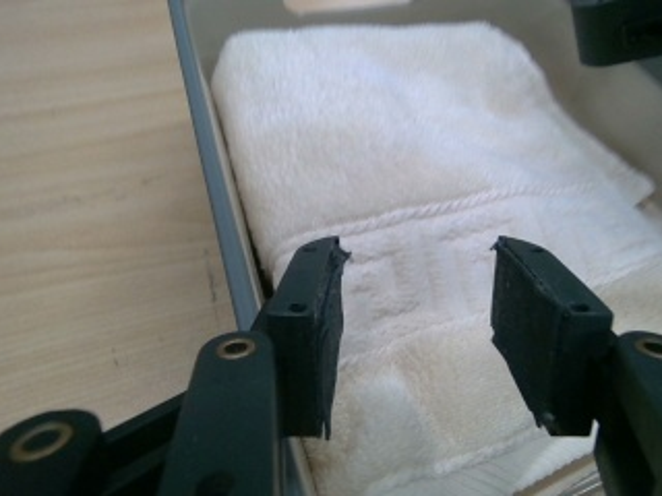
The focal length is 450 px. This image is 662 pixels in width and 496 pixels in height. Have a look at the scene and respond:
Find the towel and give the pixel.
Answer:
(431, 145)

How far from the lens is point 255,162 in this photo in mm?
171

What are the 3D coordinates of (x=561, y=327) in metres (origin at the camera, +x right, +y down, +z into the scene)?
(0.037, 0.013, 0.070)

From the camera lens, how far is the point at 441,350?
14.3 centimetres

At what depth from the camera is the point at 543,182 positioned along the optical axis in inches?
6.92

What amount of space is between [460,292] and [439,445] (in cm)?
5.2

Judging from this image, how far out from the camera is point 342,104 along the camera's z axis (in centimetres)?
18.4

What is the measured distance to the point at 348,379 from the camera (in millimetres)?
136

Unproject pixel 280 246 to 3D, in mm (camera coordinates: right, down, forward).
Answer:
(-16, 0, 151)

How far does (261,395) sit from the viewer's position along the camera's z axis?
2.37 inches

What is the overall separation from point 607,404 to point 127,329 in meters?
0.19

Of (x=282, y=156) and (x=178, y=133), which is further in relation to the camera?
(x=178, y=133)

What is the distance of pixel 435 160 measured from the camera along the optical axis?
6.76 inches

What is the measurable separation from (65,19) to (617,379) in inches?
15.50

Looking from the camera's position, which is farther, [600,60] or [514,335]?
[600,60]

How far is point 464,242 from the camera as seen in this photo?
159 millimetres

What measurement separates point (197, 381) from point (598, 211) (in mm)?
168

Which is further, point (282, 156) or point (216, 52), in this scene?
point (216, 52)
